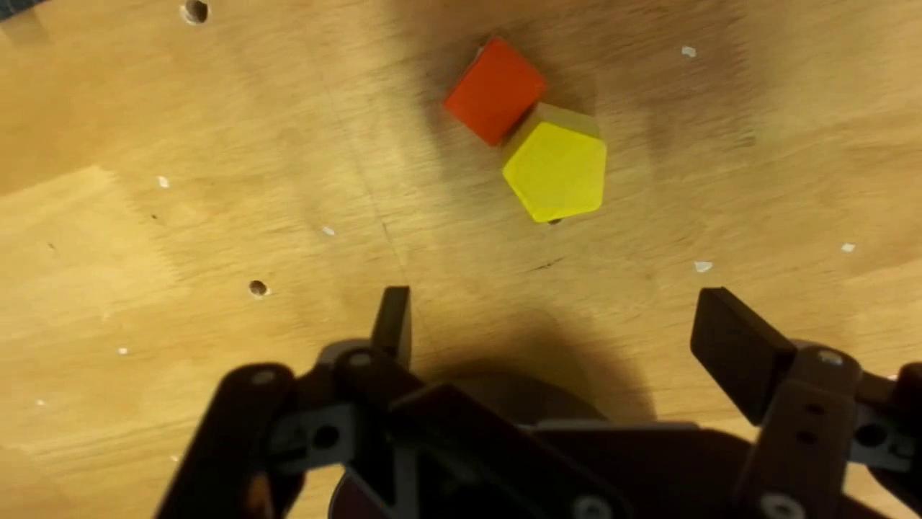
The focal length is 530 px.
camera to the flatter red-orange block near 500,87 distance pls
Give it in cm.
21 cm
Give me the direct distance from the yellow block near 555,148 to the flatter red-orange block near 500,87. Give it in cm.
4 cm
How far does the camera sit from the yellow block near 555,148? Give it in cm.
19 cm
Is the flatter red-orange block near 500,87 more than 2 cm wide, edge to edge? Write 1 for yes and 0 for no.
1
